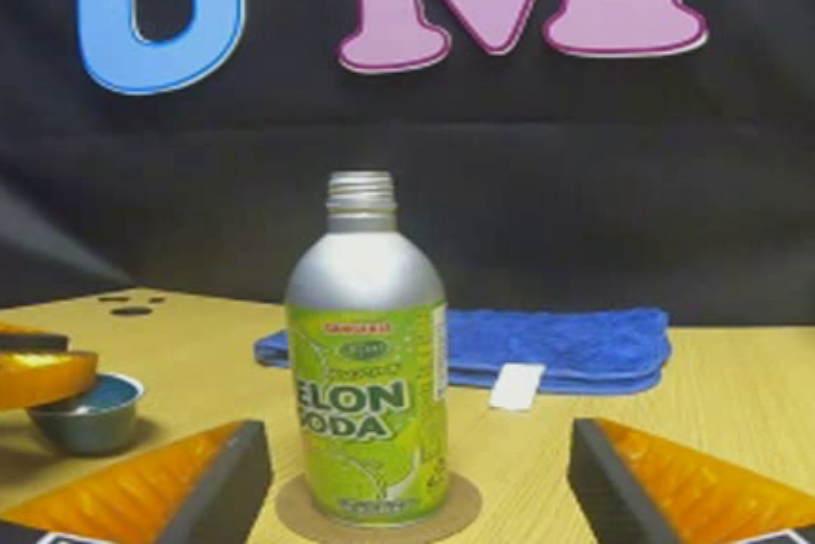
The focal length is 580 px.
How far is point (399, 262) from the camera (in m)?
0.225
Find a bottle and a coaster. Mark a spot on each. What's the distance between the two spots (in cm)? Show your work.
Bottle: at (363, 300), depth: about 21.5 cm
Coaster: at (294, 504), depth: about 25.2 cm
Gap in the image plane: about 12.9 cm
Depth gap = 25.2 - 21.5 = 3.7 cm
Straight-line distance = sqrt(gap in the image plane^2 + depth gap^2) = sqrt(12.9^2 + 3.7^2) = 13.4 cm
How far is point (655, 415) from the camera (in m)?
0.345
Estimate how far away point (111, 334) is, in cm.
56.0
